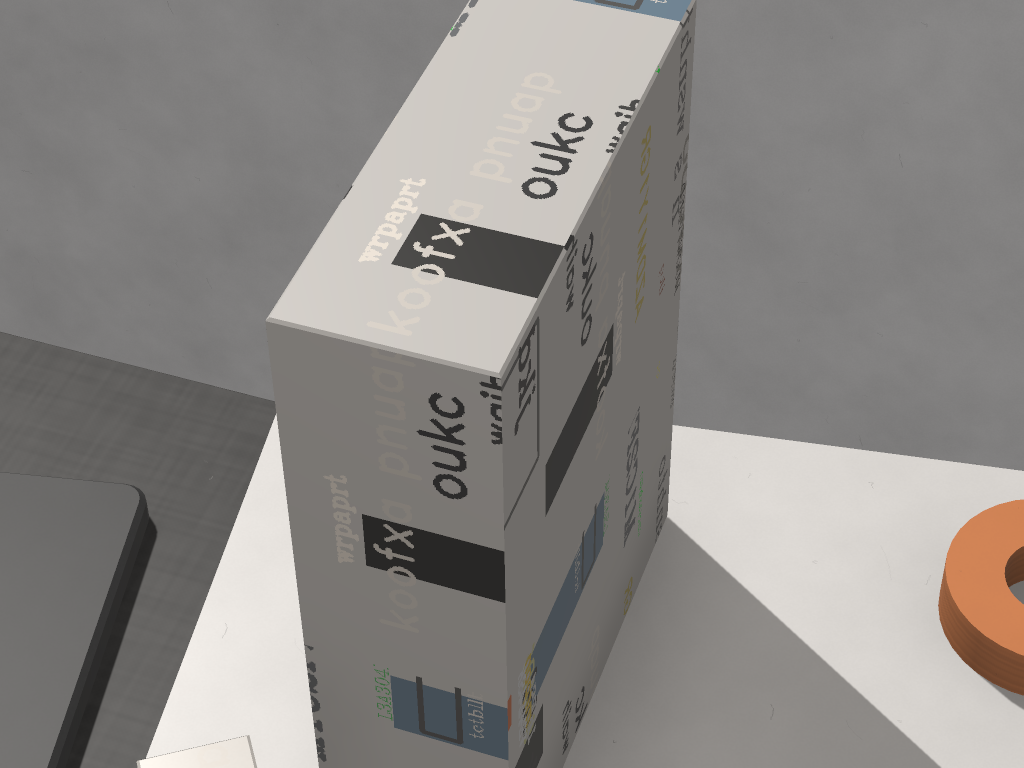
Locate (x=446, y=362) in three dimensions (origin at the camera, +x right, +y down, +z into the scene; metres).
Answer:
(-0.015, -0.005, 0.518)

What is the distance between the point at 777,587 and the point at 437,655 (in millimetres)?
186

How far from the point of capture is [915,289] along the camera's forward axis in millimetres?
1144

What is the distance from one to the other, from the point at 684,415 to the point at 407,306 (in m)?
0.745

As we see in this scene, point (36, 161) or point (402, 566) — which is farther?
point (36, 161)

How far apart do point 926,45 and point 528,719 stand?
1.700 ft

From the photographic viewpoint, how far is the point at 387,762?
2.098ft

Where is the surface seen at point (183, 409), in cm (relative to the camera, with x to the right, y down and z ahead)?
(-11.9, 0.9, 81.2)

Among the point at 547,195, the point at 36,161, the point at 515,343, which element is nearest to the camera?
the point at 515,343

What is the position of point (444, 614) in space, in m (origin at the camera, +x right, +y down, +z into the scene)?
(-0.018, 0.060, 0.583)

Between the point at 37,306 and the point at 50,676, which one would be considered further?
the point at 37,306

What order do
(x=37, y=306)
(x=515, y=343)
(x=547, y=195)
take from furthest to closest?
1. (x=37, y=306)
2. (x=547, y=195)
3. (x=515, y=343)

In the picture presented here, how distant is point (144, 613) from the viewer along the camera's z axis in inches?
29.31

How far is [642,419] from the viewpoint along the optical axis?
687mm

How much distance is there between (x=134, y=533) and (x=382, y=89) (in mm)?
472

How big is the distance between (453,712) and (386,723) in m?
0.025

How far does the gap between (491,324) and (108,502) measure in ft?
0.911

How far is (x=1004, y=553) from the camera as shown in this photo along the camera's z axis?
28.81 inches

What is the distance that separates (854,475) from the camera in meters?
0.783

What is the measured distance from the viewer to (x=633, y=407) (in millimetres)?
669

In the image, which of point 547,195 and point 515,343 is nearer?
point 515,343

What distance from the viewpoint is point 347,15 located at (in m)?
1.151

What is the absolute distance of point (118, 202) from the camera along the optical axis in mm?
1307
